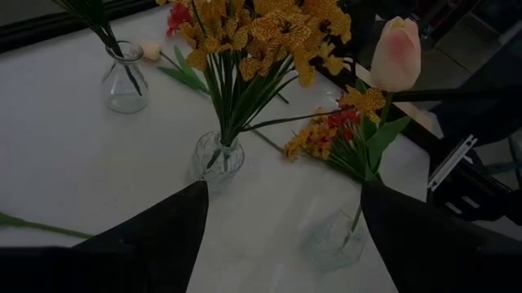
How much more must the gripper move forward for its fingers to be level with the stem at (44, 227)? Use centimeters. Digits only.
14.0
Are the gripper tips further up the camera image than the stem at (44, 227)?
yes
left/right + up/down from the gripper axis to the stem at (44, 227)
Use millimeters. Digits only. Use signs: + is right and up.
(-248, -122)
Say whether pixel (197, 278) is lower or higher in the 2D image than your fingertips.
lower
